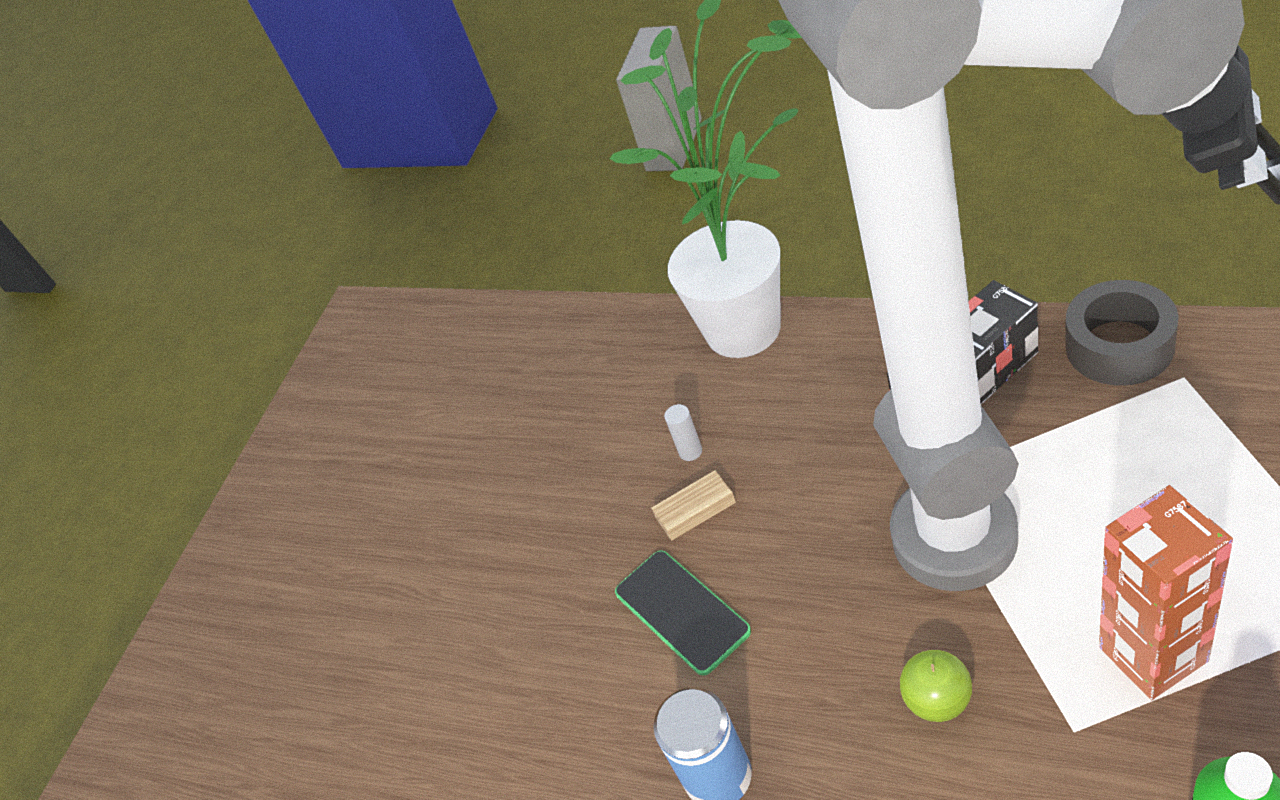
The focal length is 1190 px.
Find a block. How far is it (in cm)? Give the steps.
Position in the image: (693, 505)
Edges: (661, 524), (726, 485)
Span in the image = √((726 − 661)² + (524 − 485)²) = 76 px
Actual span ≈ 8.4 cm
Distance = focal length × actual span ÷ span in the image = 1190 × 8.4 ÷ 76 = 131.5 cm
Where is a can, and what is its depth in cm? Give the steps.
Position in the image: (702, 745)
Edges: (670, 764), (735, 732)
Span in the image = √((735 − 670)² + (764 − 732)²) = 72 px
Actual span ≈ 6.3 cm
Distance = focal length × actual span ÷ span in the image = 1190 × 6.3 ÷ 72 = 104.1 cm
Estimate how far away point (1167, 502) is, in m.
0.963
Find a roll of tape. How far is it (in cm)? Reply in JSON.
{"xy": [1121, 308], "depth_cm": 133.4}
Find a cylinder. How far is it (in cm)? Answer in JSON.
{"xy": [683, 432], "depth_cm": 134.4}
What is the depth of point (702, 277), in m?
1.396
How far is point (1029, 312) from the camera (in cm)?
129.2
